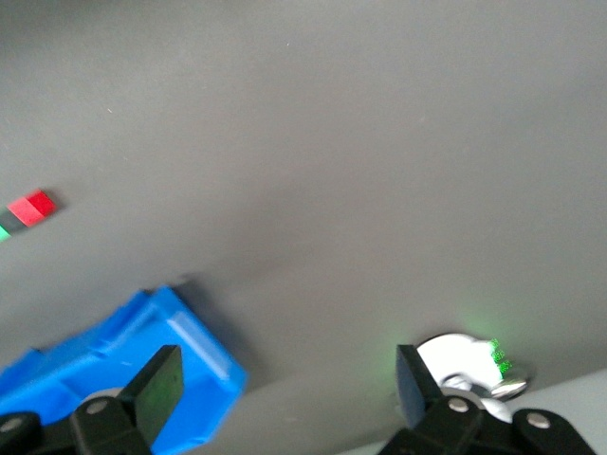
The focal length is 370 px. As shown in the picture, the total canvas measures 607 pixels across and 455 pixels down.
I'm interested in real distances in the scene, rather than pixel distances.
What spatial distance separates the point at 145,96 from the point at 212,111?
0.314ft

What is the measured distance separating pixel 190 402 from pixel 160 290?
0.247 metres

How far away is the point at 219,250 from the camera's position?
2.080ft

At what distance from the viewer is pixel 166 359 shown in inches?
5.33

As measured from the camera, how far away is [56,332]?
69.8 centimetres

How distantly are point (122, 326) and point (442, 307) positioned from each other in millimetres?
571

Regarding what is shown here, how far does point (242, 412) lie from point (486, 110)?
770mm

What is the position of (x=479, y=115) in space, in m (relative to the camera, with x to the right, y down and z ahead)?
(0.262, -0.172, 0.551)

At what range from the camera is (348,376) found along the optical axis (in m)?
0.781

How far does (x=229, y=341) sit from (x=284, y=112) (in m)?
0.452

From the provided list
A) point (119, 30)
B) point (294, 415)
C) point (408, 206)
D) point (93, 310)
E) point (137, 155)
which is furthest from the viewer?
point (294, 415)

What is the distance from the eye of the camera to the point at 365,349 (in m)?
0.749

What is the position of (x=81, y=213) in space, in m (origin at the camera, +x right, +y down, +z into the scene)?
(-0.367, -0.025, 0.594)

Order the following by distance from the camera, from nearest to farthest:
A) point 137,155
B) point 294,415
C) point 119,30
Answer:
point 119,30
point 137,155
point 294,415

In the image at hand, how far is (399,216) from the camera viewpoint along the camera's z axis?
0.620 meters

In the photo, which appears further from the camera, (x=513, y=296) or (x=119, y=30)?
(x=513, y=296)

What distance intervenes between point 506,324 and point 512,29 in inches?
21.17

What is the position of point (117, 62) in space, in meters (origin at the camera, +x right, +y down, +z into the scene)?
(-0.259, -0.229, 0.498)

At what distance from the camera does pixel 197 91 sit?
520mm

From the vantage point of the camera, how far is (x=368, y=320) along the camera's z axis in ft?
2.350

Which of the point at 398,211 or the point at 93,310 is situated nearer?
the point at 398,211

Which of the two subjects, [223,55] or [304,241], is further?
[304,241]

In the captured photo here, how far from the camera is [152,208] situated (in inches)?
23.39
